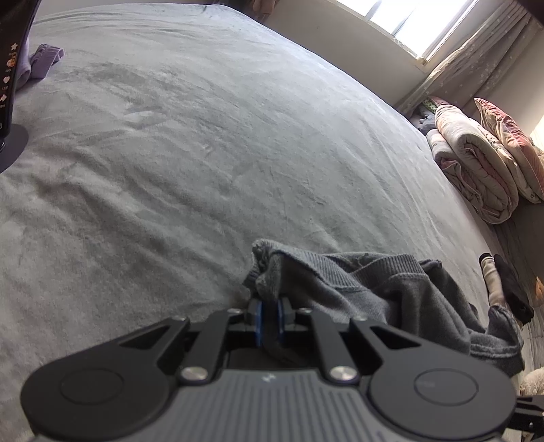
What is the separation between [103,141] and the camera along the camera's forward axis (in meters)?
0.176

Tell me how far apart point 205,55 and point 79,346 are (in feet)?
1.687

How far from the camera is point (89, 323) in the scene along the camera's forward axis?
110mm

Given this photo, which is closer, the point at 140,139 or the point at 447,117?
the point at 140,139

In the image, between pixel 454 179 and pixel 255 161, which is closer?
pixel 255 161

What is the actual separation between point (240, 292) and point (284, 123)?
27.6 cm

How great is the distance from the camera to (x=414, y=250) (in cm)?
32.5

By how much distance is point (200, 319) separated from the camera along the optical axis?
14.4 cm

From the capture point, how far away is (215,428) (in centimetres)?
4.3

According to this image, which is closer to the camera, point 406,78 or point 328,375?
point 328,375

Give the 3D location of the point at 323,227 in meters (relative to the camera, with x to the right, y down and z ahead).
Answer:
(0.056, -0.013, 0.248)

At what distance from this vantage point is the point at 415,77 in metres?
1.664

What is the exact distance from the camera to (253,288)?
15.9 cm

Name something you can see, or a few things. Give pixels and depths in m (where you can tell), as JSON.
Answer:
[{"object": "window", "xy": [408, 17]}, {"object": "crumpled grey knit garment", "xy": [374, 289], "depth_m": 0.178}, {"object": "stand", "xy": [10, 68]}, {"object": "grey bed cover", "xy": [203, 135], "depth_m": 0.241}, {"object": "purple garment", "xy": [44, 57]}, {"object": "pillow", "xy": [514, 139]}]

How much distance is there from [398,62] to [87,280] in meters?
2.558

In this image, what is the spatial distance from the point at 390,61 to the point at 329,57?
0.565 m

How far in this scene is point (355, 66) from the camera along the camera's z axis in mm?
1810

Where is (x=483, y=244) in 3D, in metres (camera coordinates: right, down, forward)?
(0.724, 0.014, 0.625)
